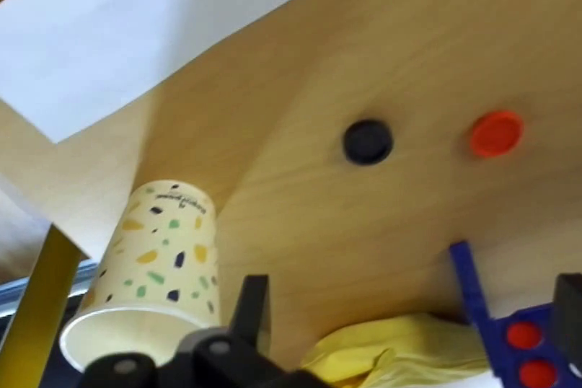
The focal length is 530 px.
Q1. Which is it in the photo: is the red disc located at [496, 133] to the left or to the right of the black disc located at [368, 142]? Format: JSON
A1. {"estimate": "right"}

Q2. To get to the coffee cup located at [161, 260], does the black disc located at [368, 142] need to travel up or down in the frame? Format: JSON
A2. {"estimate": "down"}

Q3. The coffee cup located at [161, 260]: which way does the red disc located at [496, 133] have to move to get there, right or left? Format: JSON
A3. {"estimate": "left"}

Q4. So the gripper opens to 2 cm. Is the red disc located at [496, 133] too wide for it? Format: JSON
A4. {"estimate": true}

Q5. In the frame, which way do you look from the red disc located at [496, 133] to find the coffee cup located at [161, 260]: down or up? Format: JSON
A5. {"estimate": "down"}

Q6. In terms of width, is the black disc located at [368, 142] smaller than 1.5 cm? Format: JSON
A6. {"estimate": false}

